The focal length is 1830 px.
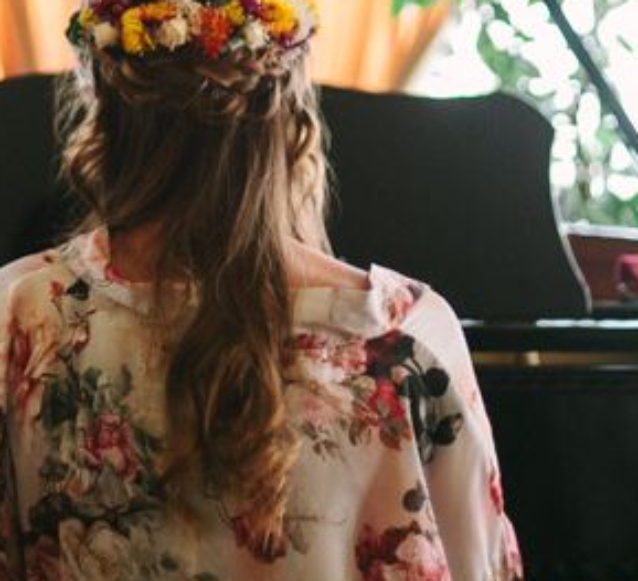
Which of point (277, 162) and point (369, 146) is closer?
point (277, 162)

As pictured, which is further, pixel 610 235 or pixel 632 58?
pixel 632 58

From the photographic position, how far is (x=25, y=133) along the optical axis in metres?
2.44

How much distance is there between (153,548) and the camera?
1656 mm

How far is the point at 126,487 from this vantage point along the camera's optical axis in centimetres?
164

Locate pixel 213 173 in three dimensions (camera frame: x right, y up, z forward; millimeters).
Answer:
(-95, 104, 1632)

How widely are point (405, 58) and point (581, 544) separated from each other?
2319mm

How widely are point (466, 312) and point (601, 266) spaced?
76 centimetres

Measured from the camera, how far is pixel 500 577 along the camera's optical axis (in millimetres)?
1877

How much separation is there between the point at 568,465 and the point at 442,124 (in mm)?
519

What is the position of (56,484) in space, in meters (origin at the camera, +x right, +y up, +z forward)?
(-0.24, -0.18, 1.67)

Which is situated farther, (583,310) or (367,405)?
(583,310)

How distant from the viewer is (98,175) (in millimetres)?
1696

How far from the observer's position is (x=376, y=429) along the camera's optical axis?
1660mm

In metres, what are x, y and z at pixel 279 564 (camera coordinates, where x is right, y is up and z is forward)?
(-0.04, -0.24, 1.65)

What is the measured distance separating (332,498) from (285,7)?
1.48 feet

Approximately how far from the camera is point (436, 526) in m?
1.73

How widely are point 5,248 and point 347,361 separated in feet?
2.83

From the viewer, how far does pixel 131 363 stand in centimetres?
164

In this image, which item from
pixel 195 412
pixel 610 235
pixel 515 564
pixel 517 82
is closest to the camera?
pixel 195 412

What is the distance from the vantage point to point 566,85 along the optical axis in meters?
4.18

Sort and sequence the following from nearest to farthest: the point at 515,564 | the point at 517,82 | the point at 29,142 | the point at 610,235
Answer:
the point at 515,564
the point at 29,142
the point at 610,235
the point at 517,82

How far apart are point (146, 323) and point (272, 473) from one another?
0.18m
